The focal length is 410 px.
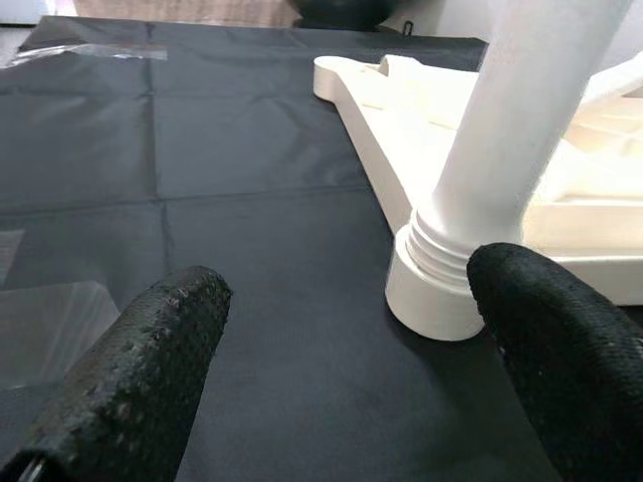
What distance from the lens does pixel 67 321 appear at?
0.169 meters

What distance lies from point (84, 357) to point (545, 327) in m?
0.077

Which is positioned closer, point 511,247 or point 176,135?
point 511,247

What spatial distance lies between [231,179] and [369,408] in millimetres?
178

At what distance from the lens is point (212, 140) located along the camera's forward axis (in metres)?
0.316

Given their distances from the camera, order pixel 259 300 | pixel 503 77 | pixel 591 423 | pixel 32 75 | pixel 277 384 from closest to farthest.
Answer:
pixel 591 423
pixel 503 77
pixel 277 384
pixel 259 300
pixel 32 75

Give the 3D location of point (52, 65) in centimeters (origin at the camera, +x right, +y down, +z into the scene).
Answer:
(-27.8, -17.7, 40.8)

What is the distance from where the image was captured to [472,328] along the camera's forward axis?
18.1 centimetres

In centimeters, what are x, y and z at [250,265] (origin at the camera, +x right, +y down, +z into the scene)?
(-3.9, 1.3, 20.9)

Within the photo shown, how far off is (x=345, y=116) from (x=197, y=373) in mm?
323

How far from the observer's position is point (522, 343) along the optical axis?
0.080 meters

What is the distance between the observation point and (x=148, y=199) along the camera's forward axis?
245mm

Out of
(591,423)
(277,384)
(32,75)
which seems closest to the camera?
(591,423)

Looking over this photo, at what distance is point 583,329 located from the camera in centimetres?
6.6

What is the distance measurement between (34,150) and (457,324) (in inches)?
11.51

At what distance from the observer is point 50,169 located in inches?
10.22

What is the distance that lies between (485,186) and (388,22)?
3.126 ft

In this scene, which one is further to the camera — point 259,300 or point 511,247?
point 259,300

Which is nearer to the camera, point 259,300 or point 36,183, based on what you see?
point 259,300

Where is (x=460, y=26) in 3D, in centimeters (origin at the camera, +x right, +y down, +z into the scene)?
(27.8, -44.7, 84.8)

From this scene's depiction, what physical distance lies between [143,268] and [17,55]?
38.9 cm

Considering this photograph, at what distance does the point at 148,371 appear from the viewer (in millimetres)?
62

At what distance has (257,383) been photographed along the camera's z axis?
0.514ft
